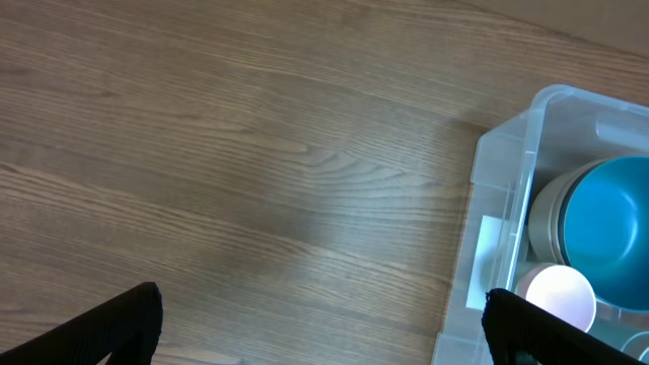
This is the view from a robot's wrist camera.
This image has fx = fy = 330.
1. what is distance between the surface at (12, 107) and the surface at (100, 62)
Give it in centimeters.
12.2 centimeters
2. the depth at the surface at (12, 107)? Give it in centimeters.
41.3 centimeters
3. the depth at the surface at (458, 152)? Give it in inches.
17.7 inches
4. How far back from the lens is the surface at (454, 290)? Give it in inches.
17.2 inches
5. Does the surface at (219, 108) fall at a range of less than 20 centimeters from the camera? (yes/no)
no
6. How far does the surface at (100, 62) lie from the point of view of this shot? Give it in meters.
0.423 meters
